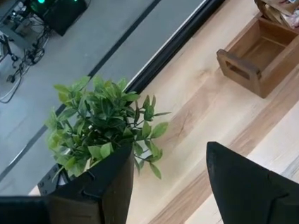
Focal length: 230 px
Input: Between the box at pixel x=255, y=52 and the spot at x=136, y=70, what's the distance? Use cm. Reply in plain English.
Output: The box at pixel x=255, y=52 and the spot at x=136, y=70 are 146.6 centimetres apart.
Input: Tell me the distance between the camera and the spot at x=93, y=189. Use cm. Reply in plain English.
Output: The spot at x=93, y=189 appears at a camera distance of 6.4 centimetres.
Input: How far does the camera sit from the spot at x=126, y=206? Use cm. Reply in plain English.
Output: The distance between the camera and the spot at x=126, y=206 comes out to 8.8 centimetres.
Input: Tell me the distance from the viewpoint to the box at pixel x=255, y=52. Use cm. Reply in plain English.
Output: The photo places the box at pixel x=255, y=52 at a depth of 35.5 centimetres.
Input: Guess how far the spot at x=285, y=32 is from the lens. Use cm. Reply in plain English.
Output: The spot at x=285, y=32 is at a depth of 31.1 centimetres.
